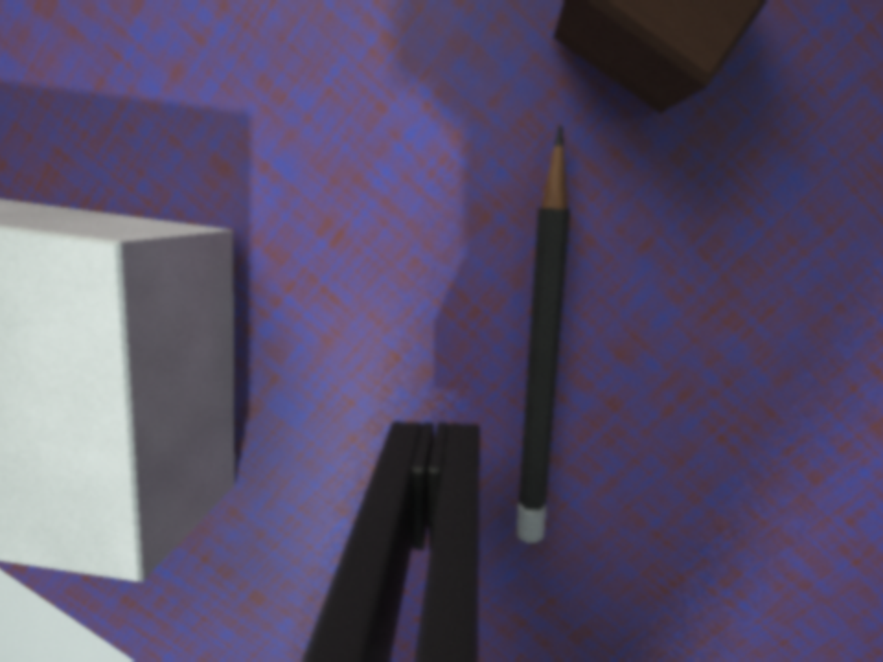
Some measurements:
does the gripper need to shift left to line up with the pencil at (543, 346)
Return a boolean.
false
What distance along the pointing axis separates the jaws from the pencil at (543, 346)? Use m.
about 0.015 m
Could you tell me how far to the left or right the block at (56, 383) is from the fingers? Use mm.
left 68 mm
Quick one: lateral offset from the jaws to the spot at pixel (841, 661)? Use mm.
right 112 mm
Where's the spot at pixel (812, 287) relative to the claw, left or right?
right
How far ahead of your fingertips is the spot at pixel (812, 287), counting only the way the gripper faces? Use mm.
about 20 mm
